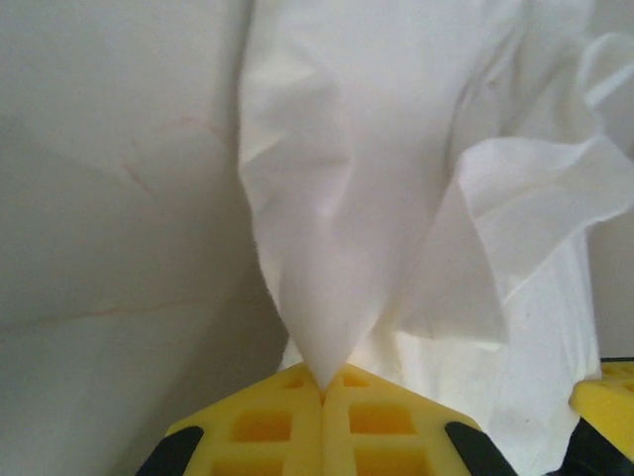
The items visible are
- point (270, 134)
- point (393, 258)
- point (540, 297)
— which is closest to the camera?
point (270, 134)

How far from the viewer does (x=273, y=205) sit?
0.105m

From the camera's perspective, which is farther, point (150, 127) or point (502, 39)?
point (502, 39)

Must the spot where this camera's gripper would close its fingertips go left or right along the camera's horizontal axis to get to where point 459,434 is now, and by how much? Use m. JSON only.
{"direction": "right", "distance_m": 0.021}

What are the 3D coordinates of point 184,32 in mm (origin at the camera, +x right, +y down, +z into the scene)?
(-28, -44, 83)

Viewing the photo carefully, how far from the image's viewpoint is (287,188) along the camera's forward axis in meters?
0.106

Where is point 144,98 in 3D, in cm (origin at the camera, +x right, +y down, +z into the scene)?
(-3.7, -2.9, 8.2)

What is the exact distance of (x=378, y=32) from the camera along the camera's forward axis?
0.404ft

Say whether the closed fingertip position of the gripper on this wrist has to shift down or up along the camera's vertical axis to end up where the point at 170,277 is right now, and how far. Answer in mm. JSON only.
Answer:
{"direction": "up", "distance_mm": 24}

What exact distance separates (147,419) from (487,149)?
6.36 inches

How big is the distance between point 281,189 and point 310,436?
0.064m

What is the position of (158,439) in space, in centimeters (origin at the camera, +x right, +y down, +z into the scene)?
(-4.9, 6.2, 11.8)

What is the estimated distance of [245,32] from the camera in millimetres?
92

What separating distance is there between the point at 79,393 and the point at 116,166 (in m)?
0.058

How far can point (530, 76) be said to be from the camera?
19.4 centimetres

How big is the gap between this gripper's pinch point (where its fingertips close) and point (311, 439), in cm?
3.4

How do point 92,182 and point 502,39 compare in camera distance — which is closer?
point 92,182

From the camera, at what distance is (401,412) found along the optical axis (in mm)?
70

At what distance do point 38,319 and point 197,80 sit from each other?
2.48 inches

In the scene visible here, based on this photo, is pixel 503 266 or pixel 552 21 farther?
pixel 552 21

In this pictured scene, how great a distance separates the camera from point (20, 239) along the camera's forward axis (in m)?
0.076

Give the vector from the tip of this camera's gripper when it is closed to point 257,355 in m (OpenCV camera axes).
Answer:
(-0.023, 0.007, 0.044)

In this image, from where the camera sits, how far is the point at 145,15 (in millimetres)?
76

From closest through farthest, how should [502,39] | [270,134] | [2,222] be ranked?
1. [2,222]
2. [270,134]
3. [502,39]

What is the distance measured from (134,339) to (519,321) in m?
0.169

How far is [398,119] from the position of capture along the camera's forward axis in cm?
14.1

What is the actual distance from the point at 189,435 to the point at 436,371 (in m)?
0.112
